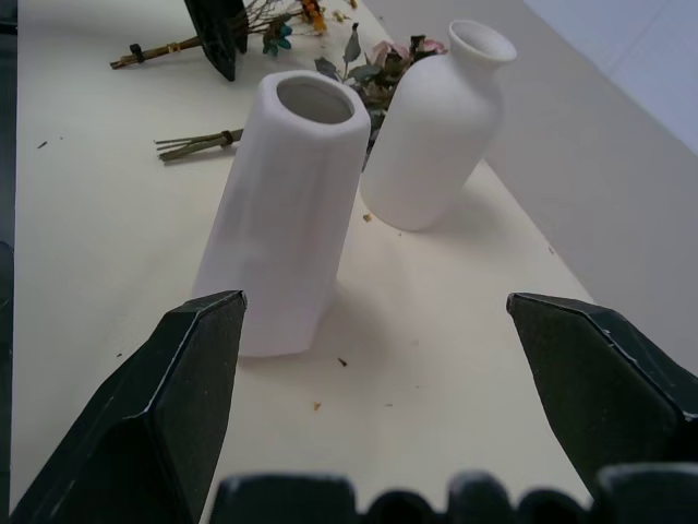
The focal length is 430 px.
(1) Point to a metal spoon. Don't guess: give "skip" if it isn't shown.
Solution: skip
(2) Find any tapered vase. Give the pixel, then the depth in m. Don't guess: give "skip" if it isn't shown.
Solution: (x=286, y=209), 0.167m
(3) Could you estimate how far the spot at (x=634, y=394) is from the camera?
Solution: 0.063m
